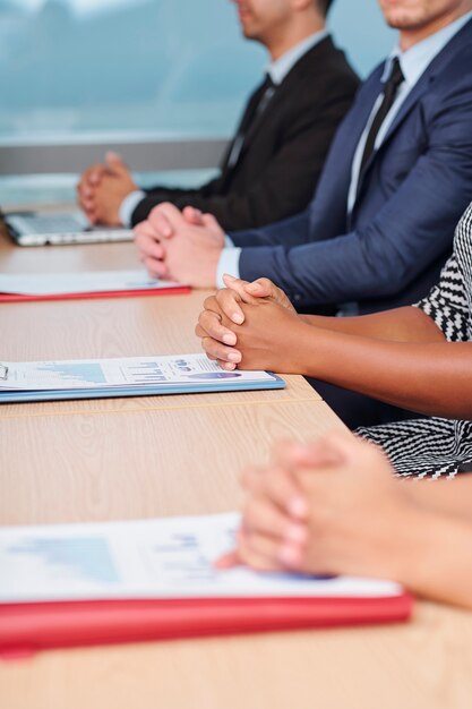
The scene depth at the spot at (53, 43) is 14.0ft.
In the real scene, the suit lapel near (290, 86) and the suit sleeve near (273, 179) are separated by 0.8ft, point to point.
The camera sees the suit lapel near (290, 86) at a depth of 10.7ft.
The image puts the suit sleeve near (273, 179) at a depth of 10.3ft.
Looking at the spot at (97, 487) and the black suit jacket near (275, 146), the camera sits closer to the spot at (97, 487).
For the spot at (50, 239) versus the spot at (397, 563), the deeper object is the spot at (50, 239).
